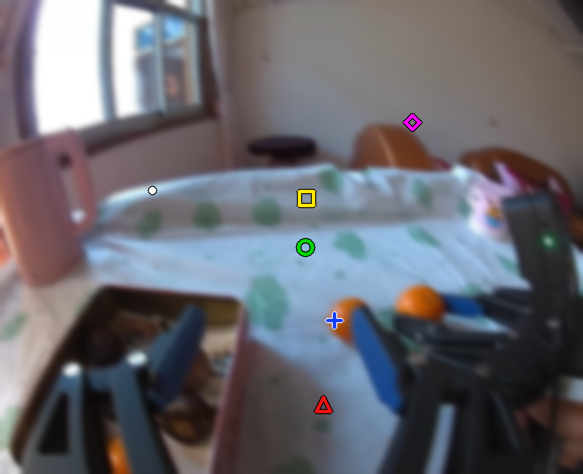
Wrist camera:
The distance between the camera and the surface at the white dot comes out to 14.4in.
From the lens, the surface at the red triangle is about 5.7in away.
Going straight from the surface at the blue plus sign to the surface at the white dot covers 13.9in.
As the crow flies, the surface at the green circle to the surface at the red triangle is 8.0in.
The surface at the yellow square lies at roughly 14.9in from the camera.
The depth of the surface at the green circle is 12.5in.
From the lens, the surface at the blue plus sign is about 7.5in away.
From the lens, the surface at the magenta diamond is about 81.1in away.
